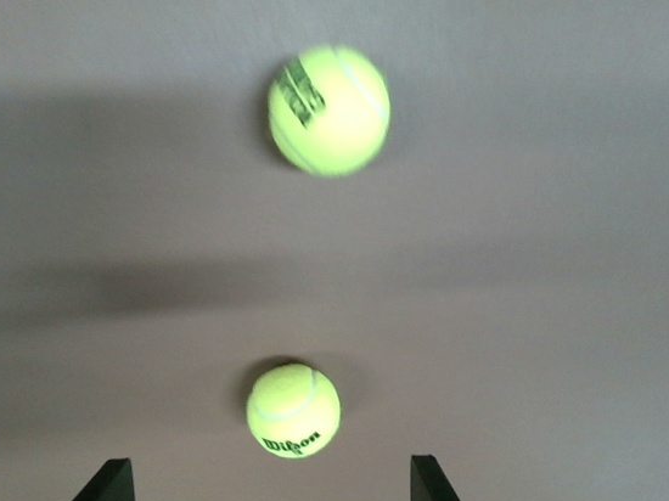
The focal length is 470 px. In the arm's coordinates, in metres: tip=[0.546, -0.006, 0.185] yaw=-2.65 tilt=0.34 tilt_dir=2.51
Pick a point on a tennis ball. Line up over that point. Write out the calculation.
Tennis ball: at (329, 100)
Where the gripper would land: (245, 272)
Error right in the picture ≈ 0.045 m
Error up in the picture ≈ 0.114 m
Picture right, in the arm's axes = (cos(yaw), sin(yaw)) = (cos(-2.65), sin(-2.65)) = (-0.882, -0.472)
Picture up, in the arm's axes = (-sin(yaw), cos(yaw)) = (0.472, -0.882)
Move = error right × picture right + error up × picture up = 0.045 × (-0.882, -0.472) + 0.114 × (0.472, -0.882) = (0.014, -0.122) m
Goal = tip + move = (0.546, -0.006) + (0.014, -0.122) = (0.560, -0.128) m
Distance to move = √(0.014² + (-0.122)²) = 0.123 m
Lined up already (within 0.02 m)? 0.123 ≥ 0.02, so no
